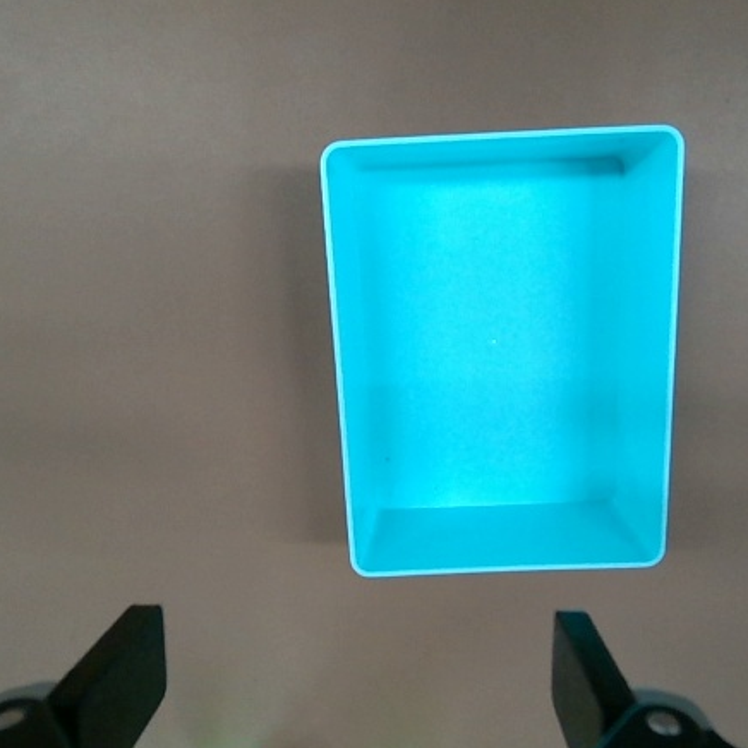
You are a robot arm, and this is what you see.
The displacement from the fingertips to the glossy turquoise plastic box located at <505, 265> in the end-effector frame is 9.5 cm to the right, 11.0 cm up and 40.6 cm forward.
